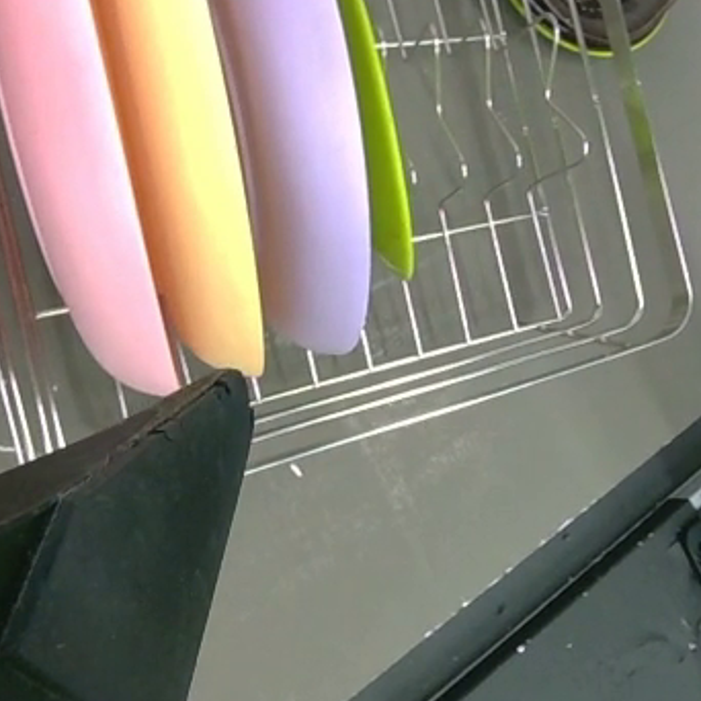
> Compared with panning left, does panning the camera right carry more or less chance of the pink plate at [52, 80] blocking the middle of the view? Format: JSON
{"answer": "less"}
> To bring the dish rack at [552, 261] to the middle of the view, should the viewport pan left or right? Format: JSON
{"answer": "right"}
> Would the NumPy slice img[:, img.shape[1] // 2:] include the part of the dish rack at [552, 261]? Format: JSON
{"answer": "yes"}
